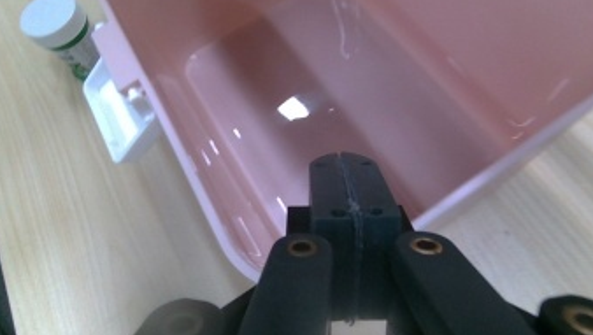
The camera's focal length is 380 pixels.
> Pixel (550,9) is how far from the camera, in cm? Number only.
17.4
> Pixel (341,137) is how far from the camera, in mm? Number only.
248
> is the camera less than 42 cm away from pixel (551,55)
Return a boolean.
true
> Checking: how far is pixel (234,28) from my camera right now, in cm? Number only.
28.9
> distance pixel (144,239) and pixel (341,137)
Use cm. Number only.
14.3
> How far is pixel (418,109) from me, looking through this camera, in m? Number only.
0.247
